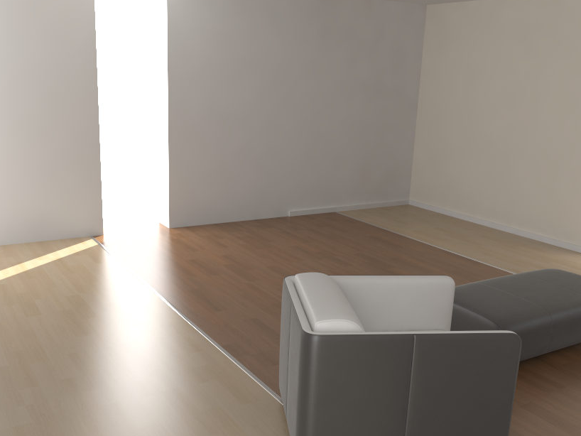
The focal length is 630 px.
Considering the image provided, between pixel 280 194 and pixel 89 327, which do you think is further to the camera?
pixel 280 194

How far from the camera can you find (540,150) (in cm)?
670

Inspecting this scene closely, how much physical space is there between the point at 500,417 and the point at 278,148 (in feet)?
16.2

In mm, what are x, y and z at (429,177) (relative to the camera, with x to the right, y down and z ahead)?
(1773, -511, 8105)

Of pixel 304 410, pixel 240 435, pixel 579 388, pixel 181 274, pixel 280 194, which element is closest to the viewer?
pixel 304 410

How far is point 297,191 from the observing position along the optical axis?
7.46 metres

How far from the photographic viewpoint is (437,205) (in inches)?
316

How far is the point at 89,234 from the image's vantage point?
245 inches

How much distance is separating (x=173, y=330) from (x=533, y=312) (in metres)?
2.23

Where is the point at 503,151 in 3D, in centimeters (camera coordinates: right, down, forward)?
(238, -74, 711)

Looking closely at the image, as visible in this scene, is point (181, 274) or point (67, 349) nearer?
point (67, 349)

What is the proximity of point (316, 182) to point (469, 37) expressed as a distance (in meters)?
2.42

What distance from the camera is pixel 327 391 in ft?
8.28

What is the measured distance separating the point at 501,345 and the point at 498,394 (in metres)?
0.22

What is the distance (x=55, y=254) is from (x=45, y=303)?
1.24 metres

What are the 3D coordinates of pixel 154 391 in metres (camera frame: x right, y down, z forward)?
(-0.72, 0.92, 3.29)

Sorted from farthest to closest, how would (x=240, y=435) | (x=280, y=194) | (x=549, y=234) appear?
(x=280, y=194) → (x=549, y=234) → (x=240, y=435)

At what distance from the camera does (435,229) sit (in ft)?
23.3

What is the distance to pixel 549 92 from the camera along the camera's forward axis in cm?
657

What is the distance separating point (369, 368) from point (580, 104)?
485 cm

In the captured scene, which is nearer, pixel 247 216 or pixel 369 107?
pixel 247 216

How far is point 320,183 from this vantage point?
7.62 meters

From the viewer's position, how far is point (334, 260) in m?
5.77
